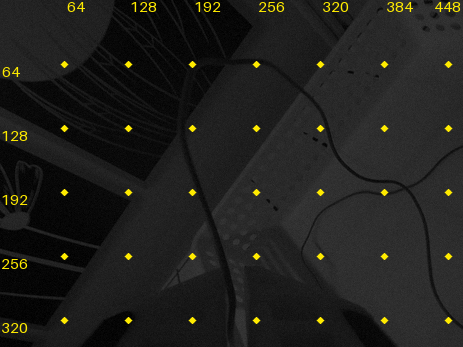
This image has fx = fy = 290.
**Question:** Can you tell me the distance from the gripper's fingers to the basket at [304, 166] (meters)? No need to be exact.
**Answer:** Around 0.25 meters.

